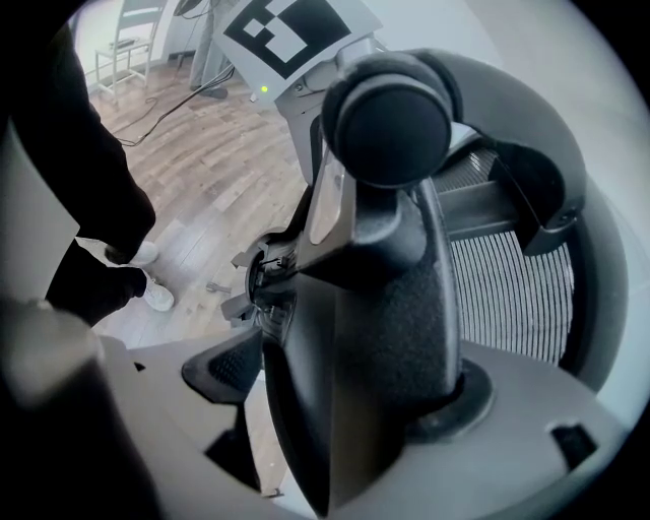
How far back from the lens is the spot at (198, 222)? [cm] Maybe 73.7 centimetres.
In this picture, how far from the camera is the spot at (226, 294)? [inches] 31.0 inches from the camera.
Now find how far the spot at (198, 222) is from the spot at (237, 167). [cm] Looks like 52.2 centimetres.
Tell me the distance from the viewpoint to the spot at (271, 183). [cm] Approximately 112.7 centimetres.
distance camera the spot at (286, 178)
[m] About 1.240 metres.
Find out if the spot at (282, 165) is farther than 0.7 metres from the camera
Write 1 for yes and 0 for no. 1
